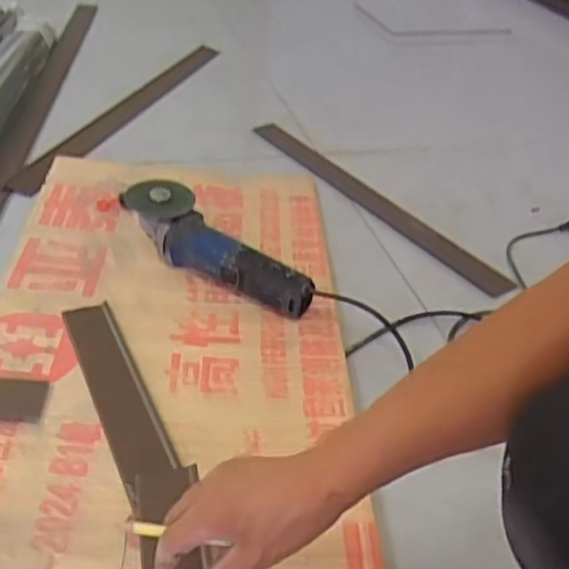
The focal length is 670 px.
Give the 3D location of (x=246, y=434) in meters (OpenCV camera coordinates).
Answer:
(-0.042, 0.161, 0.734)

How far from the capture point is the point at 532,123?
1664mm

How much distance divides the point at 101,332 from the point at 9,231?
33.9 centimetres

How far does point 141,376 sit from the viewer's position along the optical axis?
0.793 m

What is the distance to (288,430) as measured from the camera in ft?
2.441

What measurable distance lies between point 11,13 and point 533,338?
79.85 inches

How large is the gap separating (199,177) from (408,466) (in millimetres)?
925

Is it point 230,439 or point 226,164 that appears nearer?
point 230,439

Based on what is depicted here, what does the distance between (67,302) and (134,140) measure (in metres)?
0.648

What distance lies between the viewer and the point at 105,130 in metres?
1.504

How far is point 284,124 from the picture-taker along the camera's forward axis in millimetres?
1621

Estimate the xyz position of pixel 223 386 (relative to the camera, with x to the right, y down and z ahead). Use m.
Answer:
(-0.073, 0.119, 0.789)

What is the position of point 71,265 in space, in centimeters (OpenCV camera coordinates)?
(-30.9, -2.8, 94.8)

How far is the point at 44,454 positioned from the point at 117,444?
0.075 meters

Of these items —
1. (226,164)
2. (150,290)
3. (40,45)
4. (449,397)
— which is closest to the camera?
(449,397)

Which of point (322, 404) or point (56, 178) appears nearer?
point (322, 404)

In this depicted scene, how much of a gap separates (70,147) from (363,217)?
727 mm

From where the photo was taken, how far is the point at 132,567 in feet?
1.960

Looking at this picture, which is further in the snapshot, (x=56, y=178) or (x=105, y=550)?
(x=56, y=178)

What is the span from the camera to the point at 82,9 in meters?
2.486

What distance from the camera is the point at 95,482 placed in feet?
2.178

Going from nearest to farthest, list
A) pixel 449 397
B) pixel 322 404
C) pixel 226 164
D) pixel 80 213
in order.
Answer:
pixel 449 397 → pixel 322 404 → pixel 80 213 → pixel 226 164

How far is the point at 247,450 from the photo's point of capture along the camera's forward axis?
723mm
